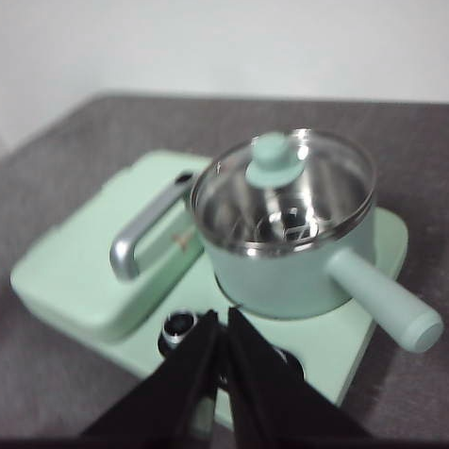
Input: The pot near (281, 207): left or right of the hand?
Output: The side of the gripper that the pot near (281, 207) is on is the right.
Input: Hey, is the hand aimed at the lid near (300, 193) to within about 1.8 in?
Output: no
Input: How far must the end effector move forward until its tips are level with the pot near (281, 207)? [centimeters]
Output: To be level with the pot near (281, 207), the gripper must still advance 29 cm.
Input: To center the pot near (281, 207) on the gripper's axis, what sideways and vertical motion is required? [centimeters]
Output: The sideways and vertical offset from the gripper's axis to the pot near (281, 207) is 6 cm right and 7 cm down.
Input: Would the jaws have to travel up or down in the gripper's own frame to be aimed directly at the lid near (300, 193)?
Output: To aim directly at the lid near (300, 193), the end effector must shift, in its own frame, down.
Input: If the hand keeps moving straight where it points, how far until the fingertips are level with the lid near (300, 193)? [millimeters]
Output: The axial distance from the jaws to the lid near (300, 193) is 287 mm.
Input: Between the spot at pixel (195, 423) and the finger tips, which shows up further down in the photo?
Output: In the photo, the spot at pixel (195, 423) appears further down.
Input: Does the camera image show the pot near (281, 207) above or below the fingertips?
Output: In the camera image, the pot near (281, 207) is above the fingertips.
